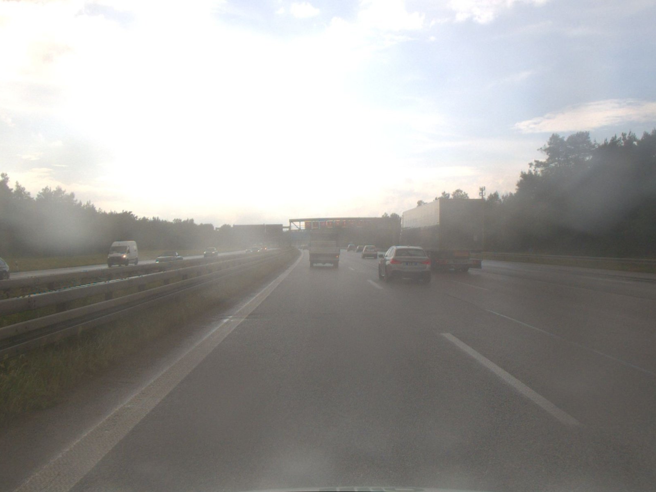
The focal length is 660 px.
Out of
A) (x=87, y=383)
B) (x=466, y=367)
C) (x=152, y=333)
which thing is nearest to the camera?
(x=87, y=383)

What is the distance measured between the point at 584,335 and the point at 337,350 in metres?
4.31

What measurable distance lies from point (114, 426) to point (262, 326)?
6.51 m

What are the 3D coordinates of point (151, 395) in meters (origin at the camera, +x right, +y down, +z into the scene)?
(-1.69, 1.37, 6.37)

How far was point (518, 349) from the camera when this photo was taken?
9180 millimetres

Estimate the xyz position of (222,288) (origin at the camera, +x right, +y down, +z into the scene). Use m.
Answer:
(-2.96, 1.12, 18.69)

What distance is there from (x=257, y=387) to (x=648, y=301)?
13185mm

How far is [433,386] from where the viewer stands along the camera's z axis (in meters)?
6.82

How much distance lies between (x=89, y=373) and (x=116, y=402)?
5.08 feet

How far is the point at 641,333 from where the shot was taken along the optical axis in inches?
433

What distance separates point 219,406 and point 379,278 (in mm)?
19653

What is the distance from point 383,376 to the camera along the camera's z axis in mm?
7375

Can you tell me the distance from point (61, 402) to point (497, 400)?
160 inches

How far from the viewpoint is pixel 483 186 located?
1419 inches

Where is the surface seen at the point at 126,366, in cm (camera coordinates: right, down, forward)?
(-249, 141, 821)

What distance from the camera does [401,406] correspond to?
19.6 feet

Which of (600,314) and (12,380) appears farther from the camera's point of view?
(600,314)

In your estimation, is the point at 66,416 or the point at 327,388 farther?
the point at 327,388

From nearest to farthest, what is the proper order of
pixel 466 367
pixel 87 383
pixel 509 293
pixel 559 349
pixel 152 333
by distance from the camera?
pixel 87 383, pixel 466 367, pixel 559 349, pixel 152 333, pixel 509 293

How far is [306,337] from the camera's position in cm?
1054

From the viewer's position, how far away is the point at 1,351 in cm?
609

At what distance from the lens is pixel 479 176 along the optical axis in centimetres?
3593

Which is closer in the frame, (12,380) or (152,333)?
(12,380)
